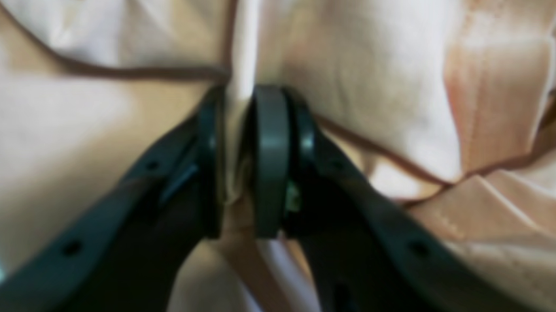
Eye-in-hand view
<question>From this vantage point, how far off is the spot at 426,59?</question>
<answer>The spot at 426,59 sits 10.4 centimetres from the camera.</answer>
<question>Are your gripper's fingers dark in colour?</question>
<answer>Yes, they look black.</answer>
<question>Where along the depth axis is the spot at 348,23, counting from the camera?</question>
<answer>The z-distance from the camera to the spot at 348,23 is 10.2 centimetres.</answer>
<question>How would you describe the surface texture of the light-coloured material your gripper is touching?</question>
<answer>It is rumpled, with soft folds and creases.</answer>
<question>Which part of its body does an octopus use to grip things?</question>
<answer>An octopus grips things with the suckers on its arms.</answer>
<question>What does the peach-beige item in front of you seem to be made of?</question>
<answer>Soft fabric</answer>
